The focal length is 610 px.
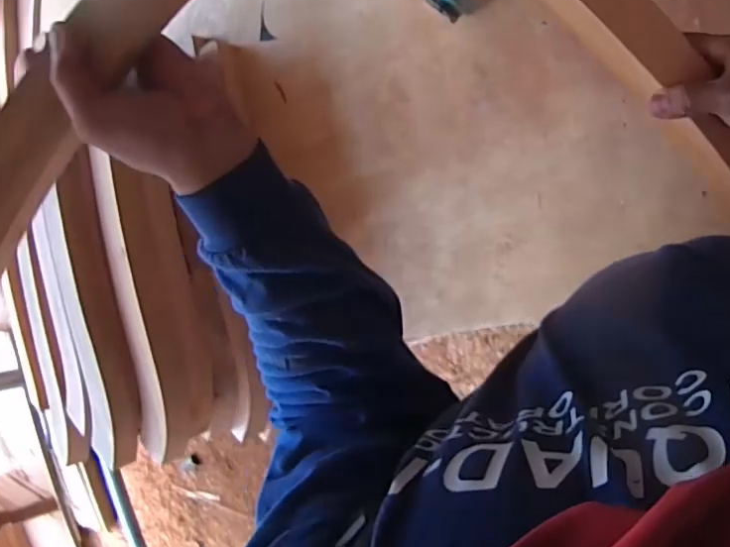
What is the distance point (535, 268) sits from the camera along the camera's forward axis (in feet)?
2.11

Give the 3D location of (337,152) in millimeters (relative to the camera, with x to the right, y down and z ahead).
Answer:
(-36, -150, 758)

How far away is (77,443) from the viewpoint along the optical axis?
72.9cm

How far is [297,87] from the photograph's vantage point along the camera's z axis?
78.9cm

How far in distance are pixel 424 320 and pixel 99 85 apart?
1.626ft

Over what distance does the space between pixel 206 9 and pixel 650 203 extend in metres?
0.71

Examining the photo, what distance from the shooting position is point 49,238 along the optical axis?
2.284ft

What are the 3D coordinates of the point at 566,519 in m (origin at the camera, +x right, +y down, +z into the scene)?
(0.062, 0.084, 0.183)

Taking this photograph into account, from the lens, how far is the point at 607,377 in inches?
11.71

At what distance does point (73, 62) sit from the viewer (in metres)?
0.30

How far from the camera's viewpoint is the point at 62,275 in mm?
680

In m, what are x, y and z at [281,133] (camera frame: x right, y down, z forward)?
(-0.117, -0.185, 0.811)

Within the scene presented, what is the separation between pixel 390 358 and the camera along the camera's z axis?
41.7 centimetres

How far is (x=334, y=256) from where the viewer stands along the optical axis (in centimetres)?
41.0
